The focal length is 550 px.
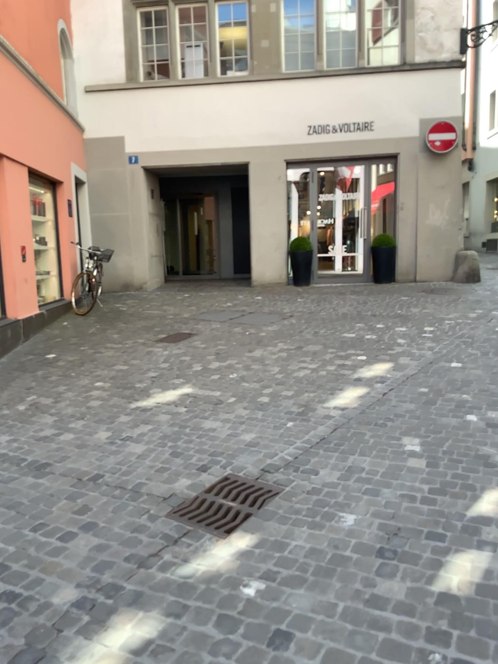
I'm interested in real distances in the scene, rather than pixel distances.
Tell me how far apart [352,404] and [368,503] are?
1.43m

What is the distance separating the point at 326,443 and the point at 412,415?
0.75 metres

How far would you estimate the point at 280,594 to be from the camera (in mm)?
2053

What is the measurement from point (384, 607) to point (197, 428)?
204 cm

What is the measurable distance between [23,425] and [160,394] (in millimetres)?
1063

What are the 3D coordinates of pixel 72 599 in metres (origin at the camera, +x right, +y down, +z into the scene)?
(-0.67, 1.02, 2.09)

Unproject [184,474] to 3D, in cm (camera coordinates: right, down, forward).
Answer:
(-37, 82, 312)

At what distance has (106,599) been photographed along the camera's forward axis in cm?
208

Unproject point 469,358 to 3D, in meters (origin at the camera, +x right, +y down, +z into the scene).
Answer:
(1.98, 0.25, 4.95)

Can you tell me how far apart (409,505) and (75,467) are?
6.29 feet

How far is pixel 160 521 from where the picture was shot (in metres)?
2.64

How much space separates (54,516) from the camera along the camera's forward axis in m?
2.72

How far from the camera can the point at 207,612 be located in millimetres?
1978

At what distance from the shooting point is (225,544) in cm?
241

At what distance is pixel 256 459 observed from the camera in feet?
10.7

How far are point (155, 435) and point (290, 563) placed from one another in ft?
5.44

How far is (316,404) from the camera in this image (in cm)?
411

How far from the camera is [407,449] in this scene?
3252 mm
